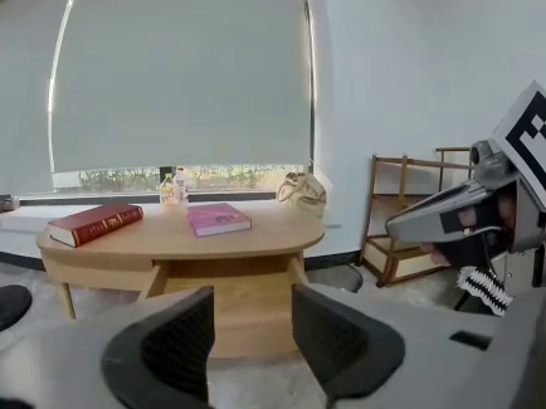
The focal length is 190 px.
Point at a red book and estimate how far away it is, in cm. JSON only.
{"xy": [94, 223], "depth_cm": 46.5}
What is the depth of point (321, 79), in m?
1.00
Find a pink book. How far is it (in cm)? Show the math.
Position in the image: (220, 218)
Edge pixels: (188, 222), (246, 215)
Size in the image = √((246 − 188)² + (222 − 215)²) = 58 px
True size ≈ 17.3 cm
Depth = focal length × true size ÷ size in the image = 190 × 17.3 ÷ 58 = 56.7 cm
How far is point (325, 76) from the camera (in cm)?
96.4
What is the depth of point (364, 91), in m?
0.93
